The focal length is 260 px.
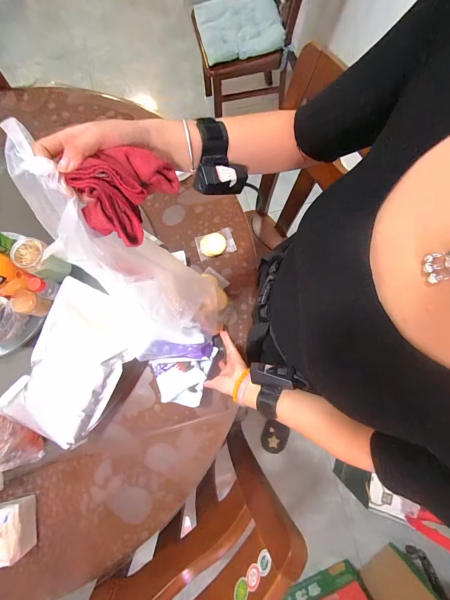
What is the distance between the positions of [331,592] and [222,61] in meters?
2.385

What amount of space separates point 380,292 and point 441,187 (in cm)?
7.8

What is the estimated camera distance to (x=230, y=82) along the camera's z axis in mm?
1395

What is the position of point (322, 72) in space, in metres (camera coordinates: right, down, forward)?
(0.223, -0.522, 0.600)

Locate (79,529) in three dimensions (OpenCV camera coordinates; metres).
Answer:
(-0.305, 0.479, 0.547)

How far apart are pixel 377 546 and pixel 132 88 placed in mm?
3039

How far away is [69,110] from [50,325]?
749mm

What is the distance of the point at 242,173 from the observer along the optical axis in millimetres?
345

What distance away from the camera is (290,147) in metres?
0.363

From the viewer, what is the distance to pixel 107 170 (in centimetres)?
26.3

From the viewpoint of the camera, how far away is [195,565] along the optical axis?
0.494m

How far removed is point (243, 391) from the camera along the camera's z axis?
45.2cm

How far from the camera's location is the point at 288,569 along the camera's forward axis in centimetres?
36.2

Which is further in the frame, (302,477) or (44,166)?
(302,477)

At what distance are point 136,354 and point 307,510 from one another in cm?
124.0

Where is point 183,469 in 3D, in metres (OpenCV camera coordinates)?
(-0.090, 0.370, 0.571)

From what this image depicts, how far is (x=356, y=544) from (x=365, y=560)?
2.15 inches

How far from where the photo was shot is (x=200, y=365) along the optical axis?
1.899 ft

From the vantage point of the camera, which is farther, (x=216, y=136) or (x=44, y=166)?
(x=216, y=136)

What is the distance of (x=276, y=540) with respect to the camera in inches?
15.83

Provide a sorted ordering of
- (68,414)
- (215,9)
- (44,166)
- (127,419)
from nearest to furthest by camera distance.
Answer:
(44,166), (68,414), (127,419), (215,9)

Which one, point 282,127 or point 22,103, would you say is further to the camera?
point 22,103

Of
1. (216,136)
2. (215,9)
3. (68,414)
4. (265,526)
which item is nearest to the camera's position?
(216,136)
